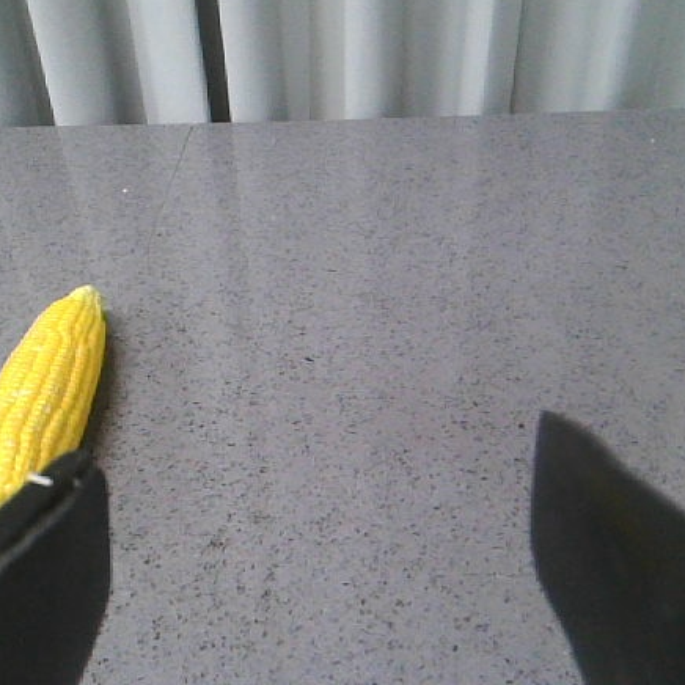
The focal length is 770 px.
Operator: For the shortest reach from an image edge to the corn, should the arm enter from the left or right edge?
Robot: Left.
Operator: With 12 o'clock as straight ahead, which is closer to the direction of the corn for a viewer at the camera looking where it looks: 9 o'clock or 3 o'clock?
Robot: 9 o'clock.
